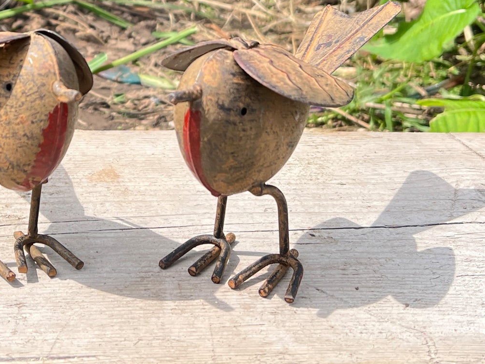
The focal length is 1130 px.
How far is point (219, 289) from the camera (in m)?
0.459
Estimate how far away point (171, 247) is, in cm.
48.1
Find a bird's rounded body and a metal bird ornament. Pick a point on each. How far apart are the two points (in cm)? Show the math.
Bird's rounded body: pixel (18, 111), depth: about 41.2 cm
Metal bird ornament: pixel (259, 122), depth: about 41.8 cm
Offset across the image: about 8.9 cm
Depth offset = 41.8 - 41.2 = 0.6 cm
Straight-line distance = sqrt(offset across the image^2 + depth offset^2) = sqrt(8.9^2 + 0.6^2) = 8.9 cm
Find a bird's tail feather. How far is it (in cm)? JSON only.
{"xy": [342, 34], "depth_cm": 46.0}
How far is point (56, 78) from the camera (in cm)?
41.1
